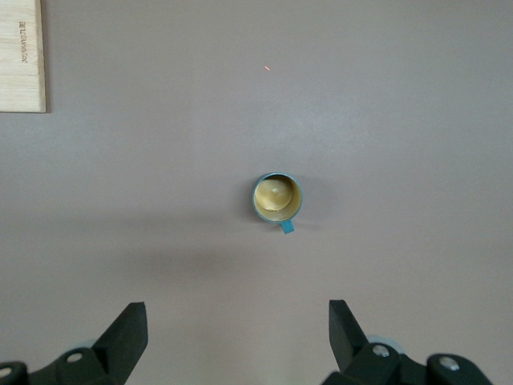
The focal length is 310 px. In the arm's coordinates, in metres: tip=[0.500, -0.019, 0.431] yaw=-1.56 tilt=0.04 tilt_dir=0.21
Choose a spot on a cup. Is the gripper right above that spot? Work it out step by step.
Cup: pixel (276, 192)
Going straight down, the gripper lands at: (252, 206)
Offset right in the picture ≈ 0.047 m
Offset up in the picture ≈ 0.027 m
Picture right, in the arm's axes = (cos(yaw), sin(yaw)) = (cos(-1.56), sin(-1.56)) = (0.011, -1.000)
Picture up, in the arm's axes = (-sin(yaw), cos(yaw)) = (1.000, 0.011)
Move = offset right * picture right + offset up * picture up = 0.047 * (0.011, -1.000) + 0.027 * (1.000, 0.011) = (0.028, -0.047) m
Target = tip + move = (0.500, -0.019) + (0.028, -0.047) = (0.528, -0.066) m
Length of the move = sqrt(0.028^2 + (-0.047)^2) = 0.055 m
Lined up (within 0.02 m)? 0.055 >= 0.02, so no
